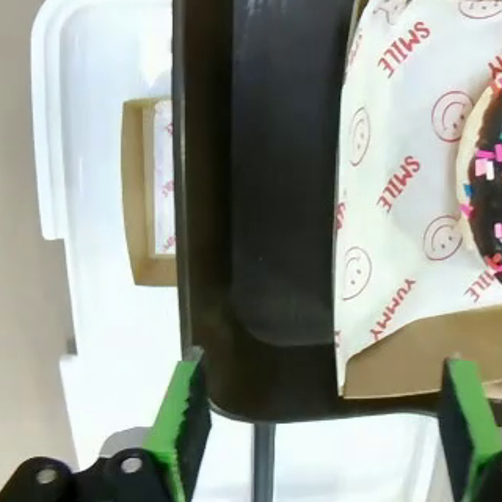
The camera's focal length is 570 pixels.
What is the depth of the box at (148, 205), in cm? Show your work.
Physical span ≈ 13.1 cm
Edge pixels: (144, 99), (151, 284)
Span in pixels = √((151 − 144)² + (284 − 99)²) = 185 px
Distance = focal length × physical span / span in pixels = 570 × 13.1 / 185 = 40.4 cm
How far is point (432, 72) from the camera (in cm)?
16.3
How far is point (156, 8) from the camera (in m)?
0.344
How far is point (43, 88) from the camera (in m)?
0.342
